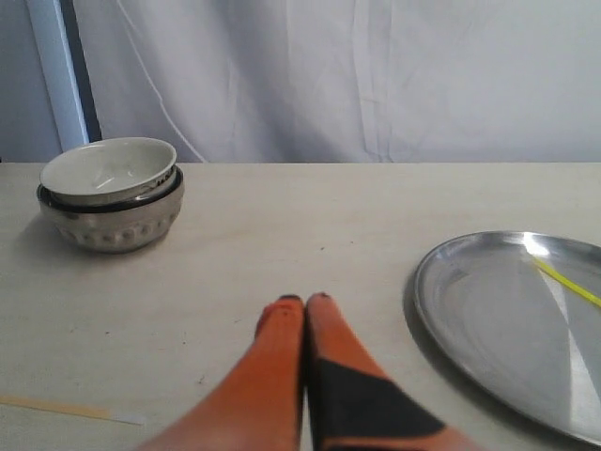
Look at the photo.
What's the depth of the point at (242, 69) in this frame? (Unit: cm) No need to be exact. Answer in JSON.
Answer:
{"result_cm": 71}
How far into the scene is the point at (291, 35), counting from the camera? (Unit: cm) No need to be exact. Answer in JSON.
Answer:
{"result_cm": 69}
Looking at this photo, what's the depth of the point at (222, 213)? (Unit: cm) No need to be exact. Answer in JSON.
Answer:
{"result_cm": 57}
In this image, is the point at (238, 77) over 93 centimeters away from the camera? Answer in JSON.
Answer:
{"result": false}
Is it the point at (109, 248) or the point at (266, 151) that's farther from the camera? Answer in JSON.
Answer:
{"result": "point at (266, 151)"}
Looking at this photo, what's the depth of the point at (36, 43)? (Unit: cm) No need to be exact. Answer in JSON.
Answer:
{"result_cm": 87}
